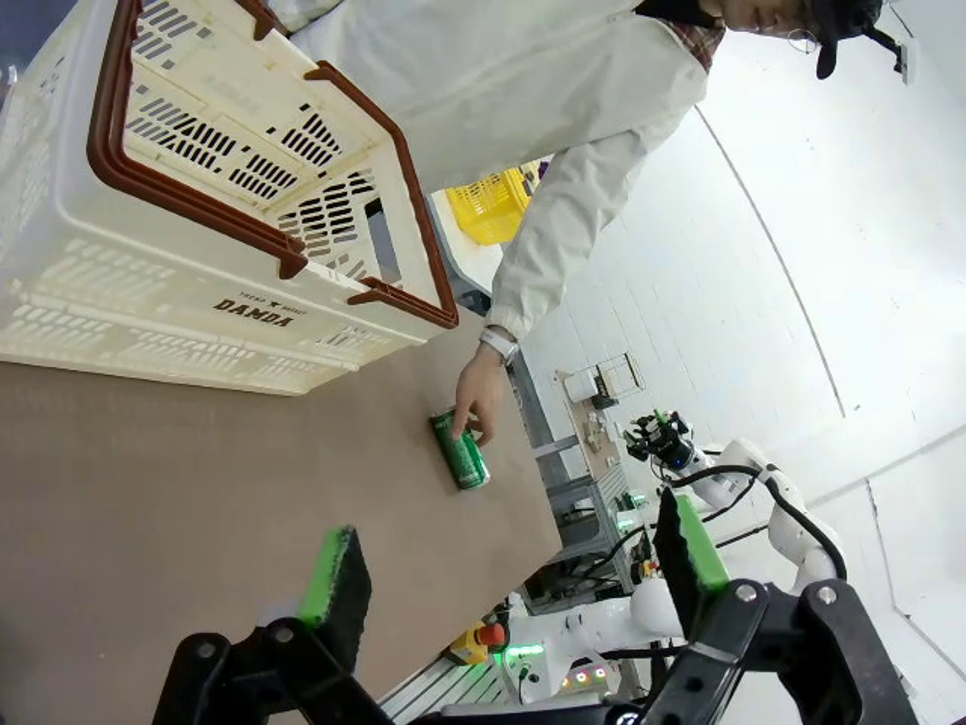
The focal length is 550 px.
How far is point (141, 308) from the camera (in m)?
0.30
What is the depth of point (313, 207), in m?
0.60
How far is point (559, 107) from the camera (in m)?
0.77
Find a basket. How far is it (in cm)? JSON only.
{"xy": [181, 287], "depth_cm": 29.3}
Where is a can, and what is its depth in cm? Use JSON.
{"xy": [461, 450], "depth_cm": 84.6}
